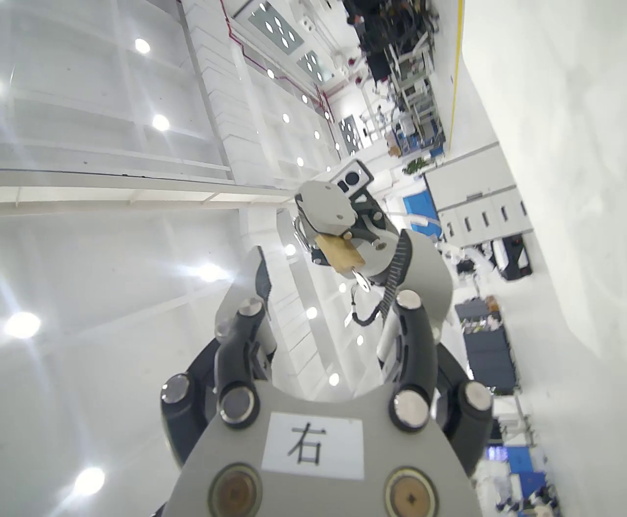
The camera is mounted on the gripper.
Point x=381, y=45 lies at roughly 3.2 meters from the camera.
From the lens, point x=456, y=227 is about 2.0 meters away.
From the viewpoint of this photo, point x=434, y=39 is 3.5 meters away.
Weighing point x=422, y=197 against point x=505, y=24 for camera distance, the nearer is point x=505, y=24.
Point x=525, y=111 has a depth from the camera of 0.3 meters.
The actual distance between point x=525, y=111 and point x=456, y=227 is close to 1.9 meters.
